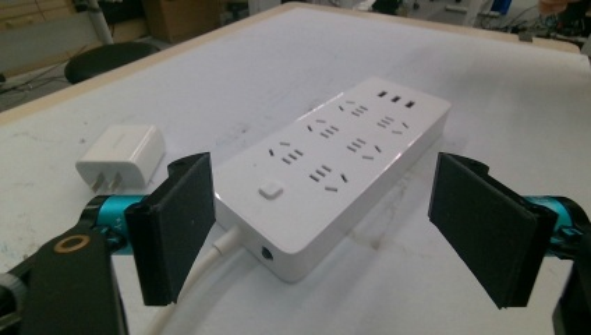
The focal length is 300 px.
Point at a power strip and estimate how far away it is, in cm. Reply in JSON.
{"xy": [300, 186], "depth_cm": 19.3}
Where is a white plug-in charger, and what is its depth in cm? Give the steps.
Pixel: (117, 164)
Edge pixels: (93, 190), (155, 128)
Size in pixels = √((155 - 93)² + (190 - 128)²) = 88 px
True size ≈ 6.5 cm
Depth = focal length · true size / size in pixels = 300 · 6.5 / 88 = 22.2 cm
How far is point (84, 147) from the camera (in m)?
0.273
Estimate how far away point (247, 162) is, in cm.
20.9
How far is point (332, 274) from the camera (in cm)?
17.9
